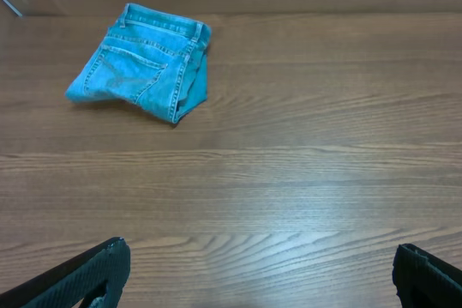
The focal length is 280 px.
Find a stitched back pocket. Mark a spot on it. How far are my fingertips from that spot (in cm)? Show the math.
Where the fingertips would meet: at (260, 253), depth: about 9.5 cm
Stitched back pocket: at (122, 74), depth: about 52.9 cm
Forward = object depth - fingertip depth = 52.9 - 9.5 = 43.4 cm
Right of the fingertips: about -26.9 cm
Down from the fingertips: about -18.8 cm
Straight-line distance = sqrt(forward^2 + right^2 + down^2) = sqrt(43.4^2 + (-26.9)^2 + (-18.8)^2) = 54.4 cm
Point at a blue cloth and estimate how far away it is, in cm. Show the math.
Location: (145, 69)
Edges: (96, 51), (206, 74)
Apparent size = sqrt((206 - 96)^2 + (74 - 51)^2) = 112 px
Physical size: about 22.1 cm
Depth = focal length * physical size / apparent size = 280 * 22.1 / 112 = 55.2 cm
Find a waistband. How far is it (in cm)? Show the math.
Location: (137, 14)
Edges: (122, 13), (210, 33)
Apparent size = sqrt((210 - 122)^2 + (33 - 13)^2) = 90 px
Physical size: about 18.1 cm
Depth = focal length * physical size / apparent size = 280 * 18.1 / 90 = 56.3 cm
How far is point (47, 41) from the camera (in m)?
0.64
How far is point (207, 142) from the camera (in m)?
0.54
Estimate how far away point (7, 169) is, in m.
0.50
